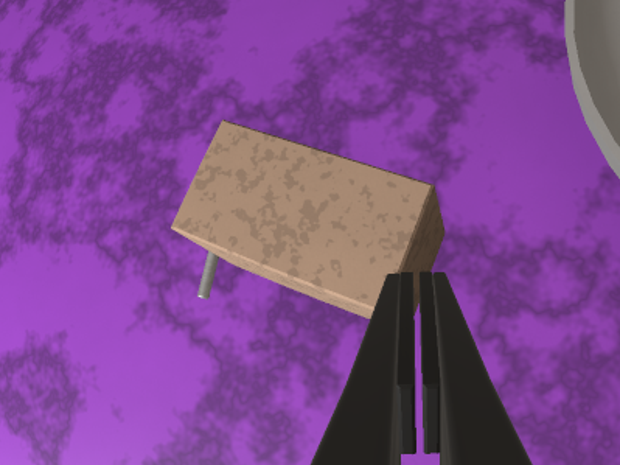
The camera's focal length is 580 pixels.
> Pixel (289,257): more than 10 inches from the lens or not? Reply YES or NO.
NO
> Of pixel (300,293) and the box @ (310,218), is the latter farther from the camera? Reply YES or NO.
NO
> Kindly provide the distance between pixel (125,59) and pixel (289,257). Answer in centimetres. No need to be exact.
My estimate is 18 centimetres.
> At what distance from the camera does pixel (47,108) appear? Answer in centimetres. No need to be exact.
About 30 centimetres from the camera.
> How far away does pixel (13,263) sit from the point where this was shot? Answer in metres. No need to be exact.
Maybe 0.27 metres.
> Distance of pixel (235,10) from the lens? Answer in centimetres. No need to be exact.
It's about 28 centimetres away.
